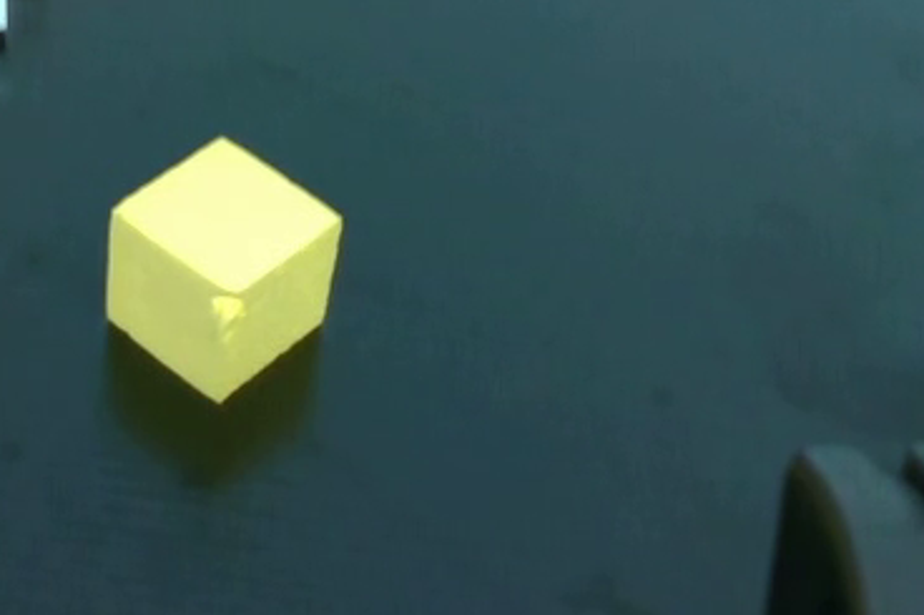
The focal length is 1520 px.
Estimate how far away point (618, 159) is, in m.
0.434
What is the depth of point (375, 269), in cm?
38.8
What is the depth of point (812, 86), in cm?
47.2
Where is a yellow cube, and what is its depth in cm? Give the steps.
Location: (219, 267)
Edges: (151, 355), (285, 176)
Size in the image = sqrt((285 - 151)^2 + (355 - 176)^2) = 224 px
Real size: about 5.2 cm
Depth = focal length * real size / size in the image = 1520 * 5.2 / 224 = 35.3 cm
